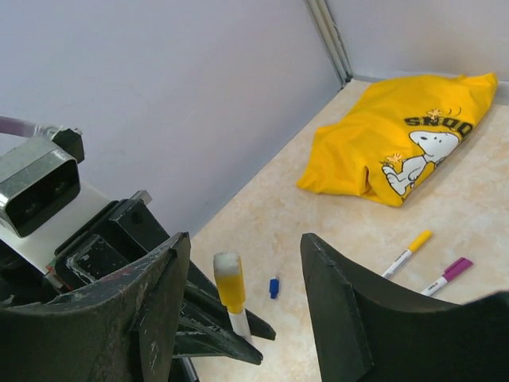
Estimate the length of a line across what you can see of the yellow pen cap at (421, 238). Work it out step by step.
Physical size ≈ 4.2 cm
Edges: (410, 250), (430, 230)
Size in pixels = √((430 - 410)² + (250 - 230)²) = 28 px
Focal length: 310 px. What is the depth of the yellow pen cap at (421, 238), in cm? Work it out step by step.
Distance from the camera = focal length × physical size / size in pixels = 310 × 4.2 / 28 = 46.5 cm
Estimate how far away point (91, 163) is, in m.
0.64
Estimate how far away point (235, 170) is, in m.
0.82
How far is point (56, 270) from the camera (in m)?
0.17
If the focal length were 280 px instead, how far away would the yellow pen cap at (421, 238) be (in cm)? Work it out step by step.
Distance from the camera = focal length × physical size / size in pixels = 280 × 4.2 / 28 = 42.0 cm
